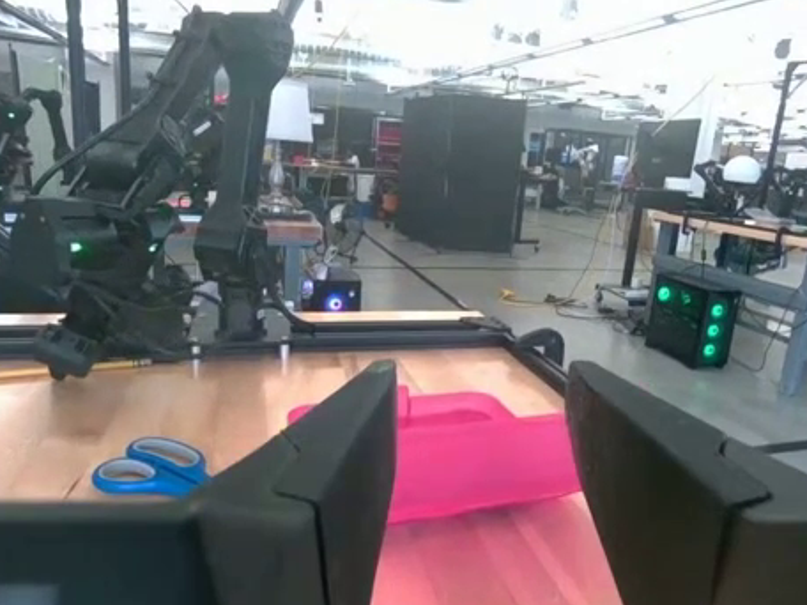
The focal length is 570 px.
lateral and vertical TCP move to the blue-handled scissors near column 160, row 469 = Left: 22 cm and down: 22 cm.
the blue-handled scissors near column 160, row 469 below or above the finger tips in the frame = Below.
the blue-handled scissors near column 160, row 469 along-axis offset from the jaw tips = 27 cm.
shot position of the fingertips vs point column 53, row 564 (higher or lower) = Higher.
